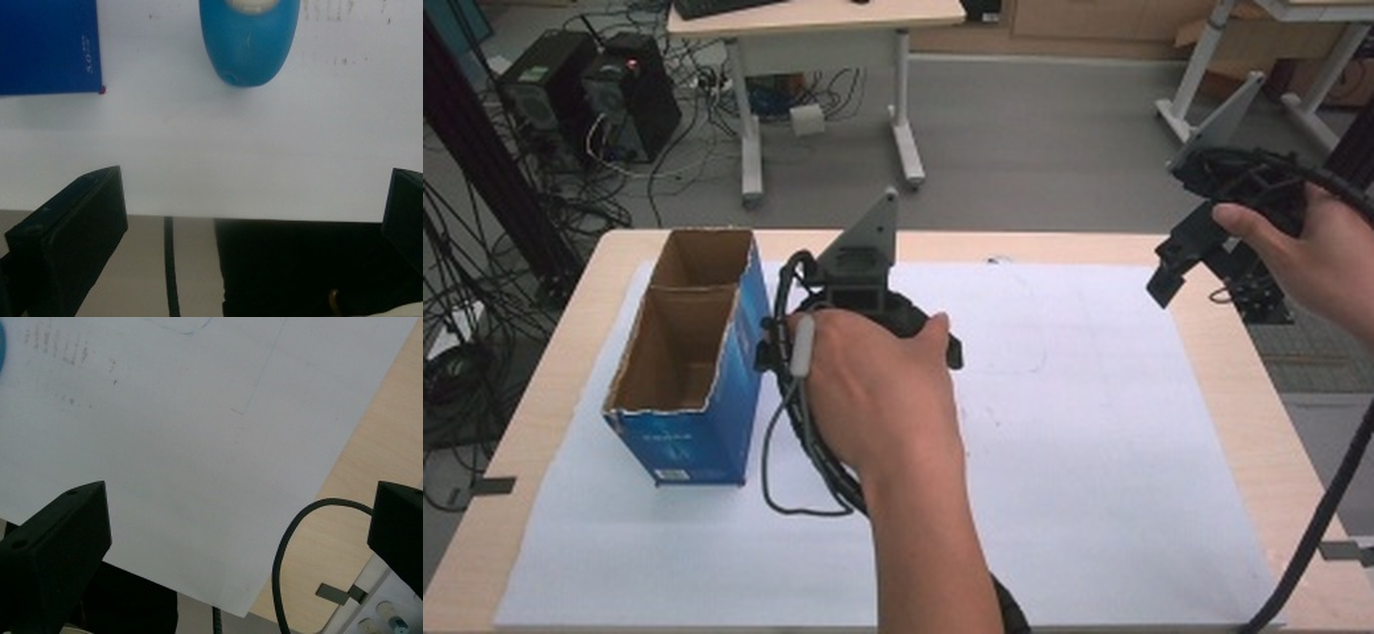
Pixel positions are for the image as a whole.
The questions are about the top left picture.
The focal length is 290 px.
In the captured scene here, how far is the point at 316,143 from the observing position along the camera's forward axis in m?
0.322

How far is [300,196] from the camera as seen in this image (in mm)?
337

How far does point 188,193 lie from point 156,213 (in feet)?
0.151

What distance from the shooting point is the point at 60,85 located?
0.753 ft

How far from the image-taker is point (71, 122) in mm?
326

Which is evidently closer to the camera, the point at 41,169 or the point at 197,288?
the point at 41,169

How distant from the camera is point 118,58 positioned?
0.307 meters

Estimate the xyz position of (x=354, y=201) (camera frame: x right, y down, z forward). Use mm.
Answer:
(173, 52, 336)

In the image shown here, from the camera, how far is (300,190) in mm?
335

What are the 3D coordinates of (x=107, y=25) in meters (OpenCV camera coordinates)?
(-0.107, -0.138, 0.300)

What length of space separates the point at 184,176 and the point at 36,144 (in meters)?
0.172

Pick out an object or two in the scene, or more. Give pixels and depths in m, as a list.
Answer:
- blue cardboard box [31,47]: 0.196 m

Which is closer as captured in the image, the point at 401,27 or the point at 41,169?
the point at 401,27

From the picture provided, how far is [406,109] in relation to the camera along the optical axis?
310 millimetres

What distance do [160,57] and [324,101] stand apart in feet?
0.605

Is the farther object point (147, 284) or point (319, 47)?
point (147, 284)

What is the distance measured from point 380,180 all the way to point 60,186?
37.8 cm

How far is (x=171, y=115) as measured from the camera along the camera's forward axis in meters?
0.320
